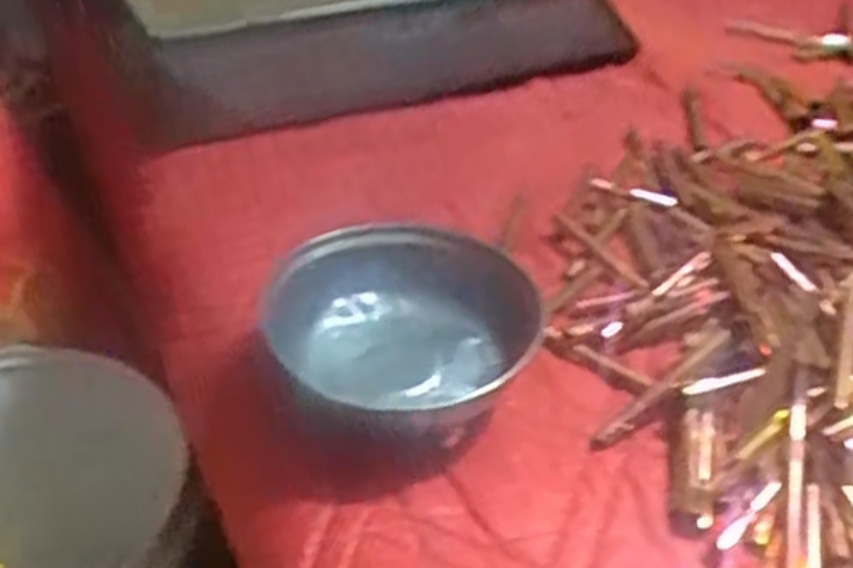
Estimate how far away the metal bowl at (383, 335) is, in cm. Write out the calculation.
Endpoints: (258, 324), (545, 324)
True size: about 15.2 cm
Size in the image = 545 - 258 = 287 px
Focal length: about 1010 px
Distance = focal length * true size / size in the image = 1010 * 15.2 / 287 = 53.5 cm
